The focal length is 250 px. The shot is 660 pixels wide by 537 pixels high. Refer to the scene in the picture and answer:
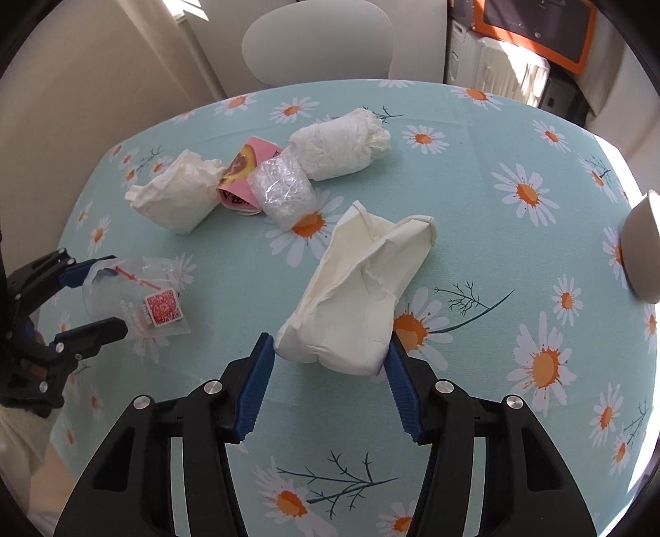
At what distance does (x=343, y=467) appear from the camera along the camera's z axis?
0.117 meters

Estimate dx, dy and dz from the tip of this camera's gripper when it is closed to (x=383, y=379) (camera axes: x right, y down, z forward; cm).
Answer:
(3.3, 2.2, 0.3)

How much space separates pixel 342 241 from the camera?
127 mm

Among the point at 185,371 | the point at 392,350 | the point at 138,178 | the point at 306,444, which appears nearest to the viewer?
the point at 392,350

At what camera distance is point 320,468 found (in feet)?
0.391

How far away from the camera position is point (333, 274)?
118mm

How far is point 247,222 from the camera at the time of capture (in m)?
0.188

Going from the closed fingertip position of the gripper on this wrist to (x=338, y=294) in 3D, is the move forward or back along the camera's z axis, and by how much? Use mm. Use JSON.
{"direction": "back", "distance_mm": 24}

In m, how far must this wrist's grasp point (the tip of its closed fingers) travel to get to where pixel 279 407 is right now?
0.052

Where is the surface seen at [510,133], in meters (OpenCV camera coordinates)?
(0.190, -0.144, 0.175)

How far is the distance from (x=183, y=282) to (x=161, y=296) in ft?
0.149

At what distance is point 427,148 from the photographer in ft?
0.599

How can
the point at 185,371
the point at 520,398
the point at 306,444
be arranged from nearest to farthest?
the point at 520,398 → the point at 306,444 → the point at 185,371

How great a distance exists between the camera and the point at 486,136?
17.8cm

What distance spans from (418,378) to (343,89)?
293 millimetres

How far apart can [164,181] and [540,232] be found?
27.3 cm

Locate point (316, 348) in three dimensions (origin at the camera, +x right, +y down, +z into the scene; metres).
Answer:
(-0.003, 0.028, 0.095)

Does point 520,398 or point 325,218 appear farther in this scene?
point 325,218

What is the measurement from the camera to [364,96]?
0.223 m

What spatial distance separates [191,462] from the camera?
44 millimetres

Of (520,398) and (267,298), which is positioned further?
(267,298)

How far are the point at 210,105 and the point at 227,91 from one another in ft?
3.149

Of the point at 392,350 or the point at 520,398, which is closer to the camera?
the point at 520,398

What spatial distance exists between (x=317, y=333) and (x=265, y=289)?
7.8cm

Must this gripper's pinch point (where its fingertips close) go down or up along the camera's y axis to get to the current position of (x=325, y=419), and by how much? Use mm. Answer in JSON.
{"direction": "down", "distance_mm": 47}

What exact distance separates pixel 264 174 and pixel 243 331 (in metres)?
0.108

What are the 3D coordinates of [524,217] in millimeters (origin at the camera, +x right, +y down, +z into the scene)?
(153, -44, 146)
